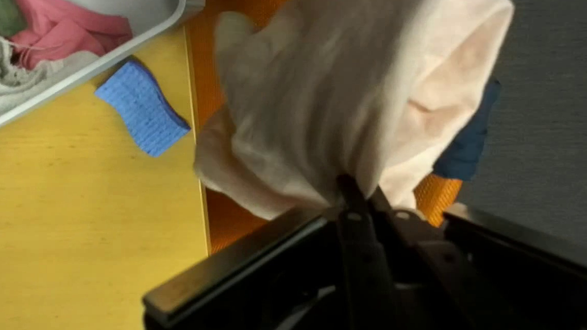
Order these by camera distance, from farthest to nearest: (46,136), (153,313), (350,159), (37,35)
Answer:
1. (46,136)
2. (37,35)
3. (350,159)
4. (153,313)

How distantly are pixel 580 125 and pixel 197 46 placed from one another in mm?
1436

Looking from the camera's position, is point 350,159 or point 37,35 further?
point 37,35

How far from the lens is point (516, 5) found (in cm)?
121.5

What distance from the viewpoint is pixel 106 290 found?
597 millimetres

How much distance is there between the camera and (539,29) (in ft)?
4.069

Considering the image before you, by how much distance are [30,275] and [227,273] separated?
63.6cm

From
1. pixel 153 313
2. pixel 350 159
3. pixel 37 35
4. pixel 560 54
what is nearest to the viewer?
pixel 153 313

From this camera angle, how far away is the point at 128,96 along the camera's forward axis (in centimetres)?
46.5

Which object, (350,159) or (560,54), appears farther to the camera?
(560,54)

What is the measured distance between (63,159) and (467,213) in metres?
0.538

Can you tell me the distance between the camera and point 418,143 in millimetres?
167

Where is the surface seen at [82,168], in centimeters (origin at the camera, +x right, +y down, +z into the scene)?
(-28.9, 0.4, 52.0)

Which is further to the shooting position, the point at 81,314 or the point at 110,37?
the point at 81,314

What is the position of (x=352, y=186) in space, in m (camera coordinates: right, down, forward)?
(0.024, 0.009, 0.155)

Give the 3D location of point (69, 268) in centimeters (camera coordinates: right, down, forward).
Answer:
(-34.2, 15.9, 58.1)

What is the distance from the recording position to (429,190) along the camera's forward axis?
517 mm

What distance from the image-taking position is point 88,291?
597 mm

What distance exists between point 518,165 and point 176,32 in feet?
4.531

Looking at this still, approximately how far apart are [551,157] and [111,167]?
149.5 centimetres

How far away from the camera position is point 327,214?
0.130m

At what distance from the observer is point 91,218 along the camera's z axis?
0.550 m

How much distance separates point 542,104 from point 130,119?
1.389 meters
